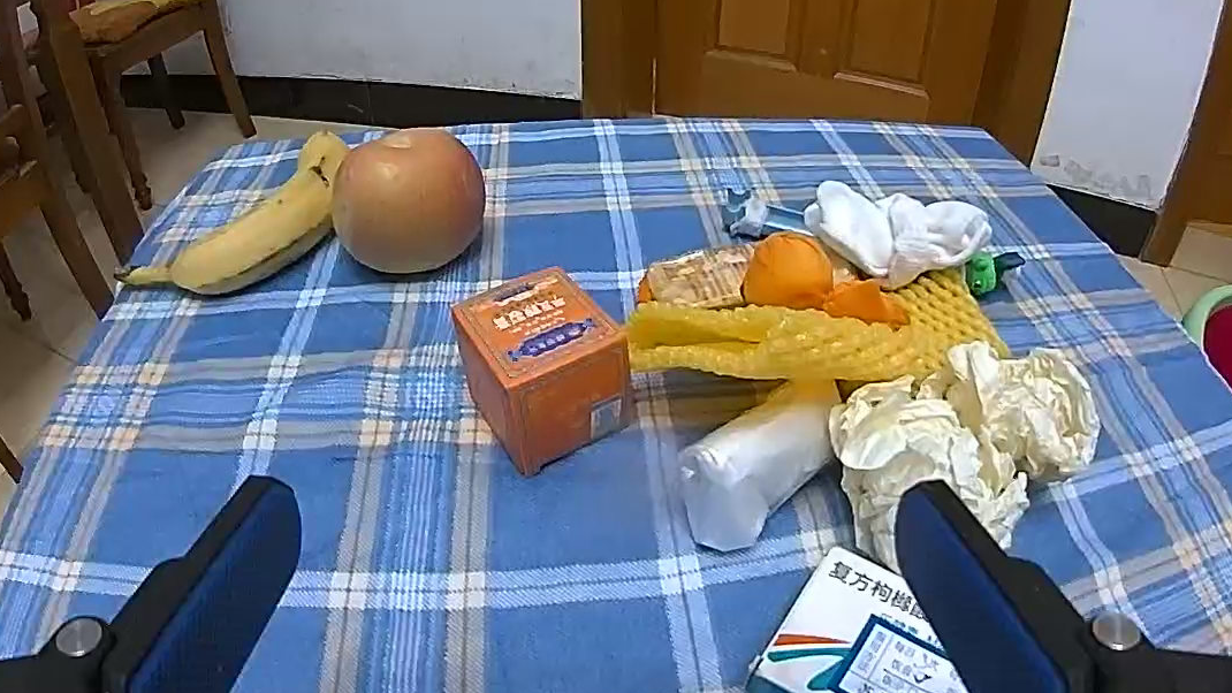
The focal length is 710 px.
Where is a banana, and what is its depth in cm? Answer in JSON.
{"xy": [288, 221], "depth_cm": 31.4}
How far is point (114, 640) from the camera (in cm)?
6.1
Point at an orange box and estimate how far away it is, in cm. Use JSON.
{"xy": [544, 356], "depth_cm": 21.9}
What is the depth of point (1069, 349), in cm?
28.0
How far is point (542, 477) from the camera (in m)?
0.234
